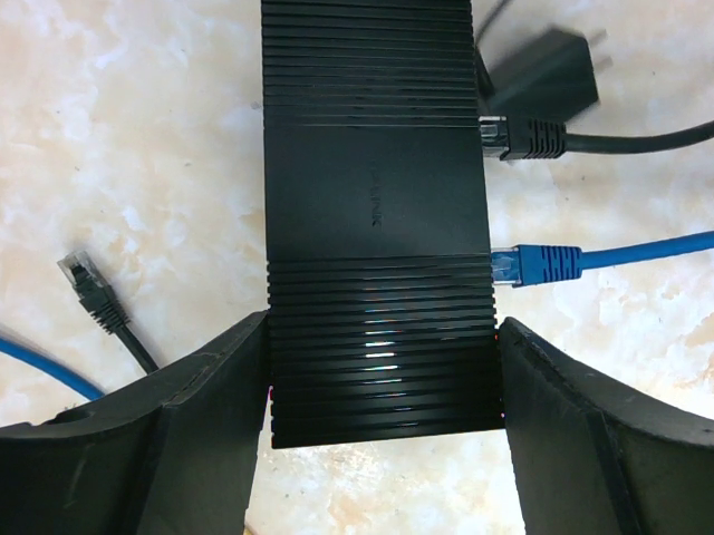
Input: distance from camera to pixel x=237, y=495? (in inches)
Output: 4.5 in
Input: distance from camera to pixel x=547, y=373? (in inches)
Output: 3.9 in
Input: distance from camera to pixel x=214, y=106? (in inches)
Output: 9.3 in
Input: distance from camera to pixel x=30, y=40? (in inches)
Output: 9.2 in
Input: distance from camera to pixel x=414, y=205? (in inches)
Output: 5.5 in
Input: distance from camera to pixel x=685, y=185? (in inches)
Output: 9.1 in
